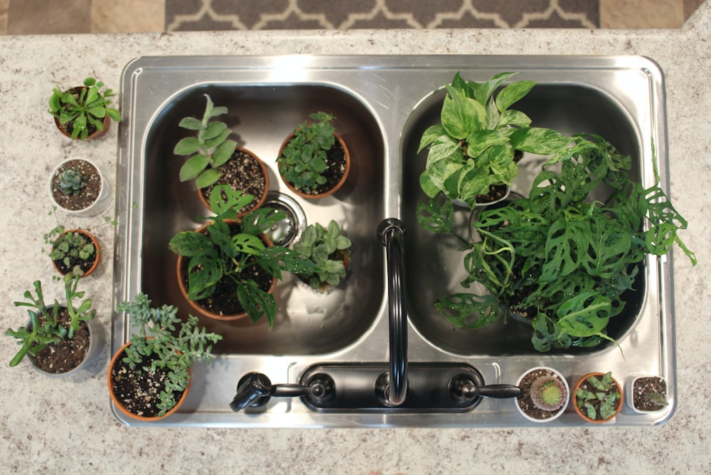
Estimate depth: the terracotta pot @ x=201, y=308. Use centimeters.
102.2 centimeters.
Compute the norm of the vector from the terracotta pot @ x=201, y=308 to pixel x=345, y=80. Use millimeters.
407 millimeters.
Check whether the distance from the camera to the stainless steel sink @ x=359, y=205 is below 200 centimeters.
Yes.
